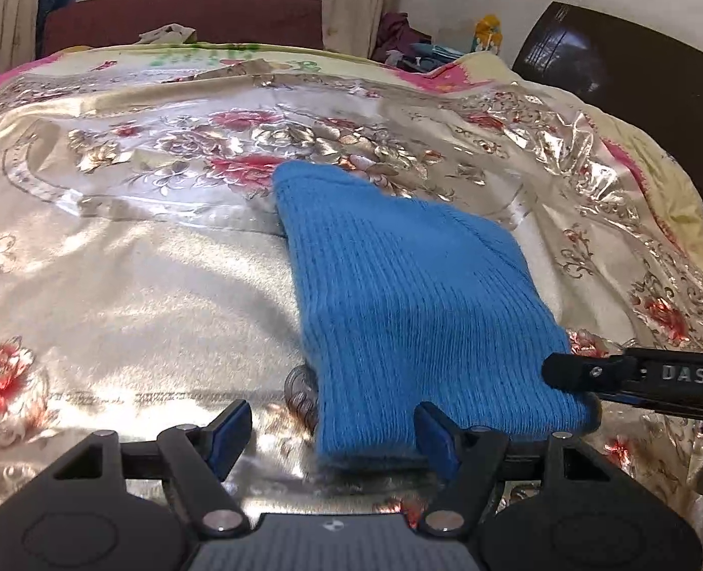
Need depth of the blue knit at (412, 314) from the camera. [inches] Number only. 6.9
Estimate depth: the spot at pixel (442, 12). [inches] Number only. 69.2
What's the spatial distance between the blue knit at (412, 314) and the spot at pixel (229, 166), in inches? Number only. 10.2
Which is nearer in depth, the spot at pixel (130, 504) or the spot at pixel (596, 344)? spot at pixel (130, 504)
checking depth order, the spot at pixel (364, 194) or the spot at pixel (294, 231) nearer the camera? spot at pixel (294, 231)
